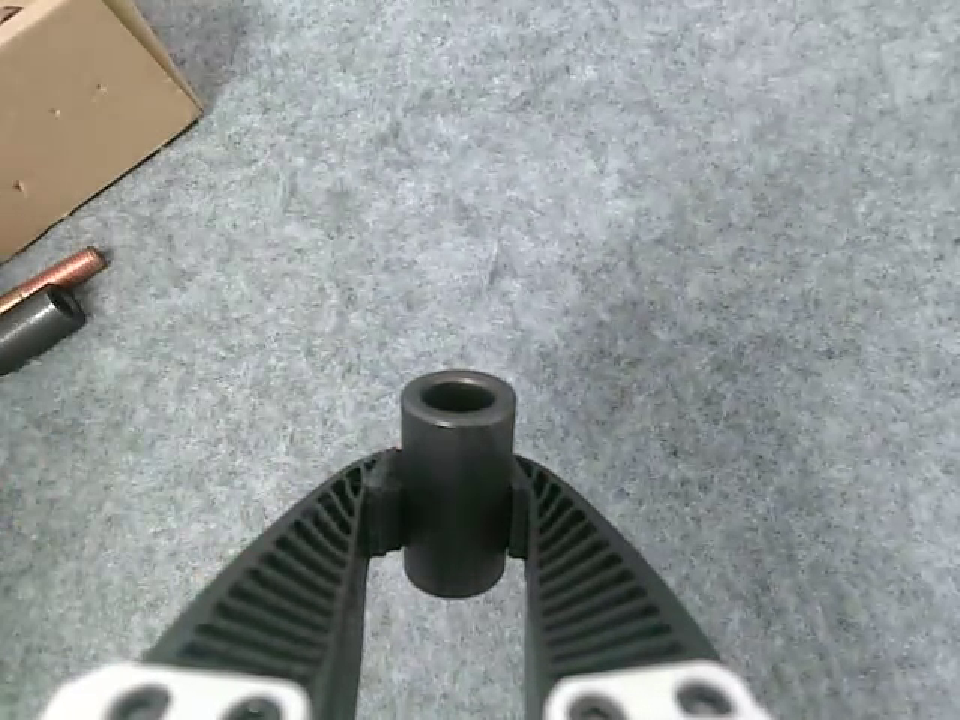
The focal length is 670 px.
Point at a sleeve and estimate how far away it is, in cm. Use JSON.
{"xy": [458, 518], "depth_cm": 11.6}
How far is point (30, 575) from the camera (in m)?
0.226
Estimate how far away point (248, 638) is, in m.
0.083
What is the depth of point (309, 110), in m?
0.263
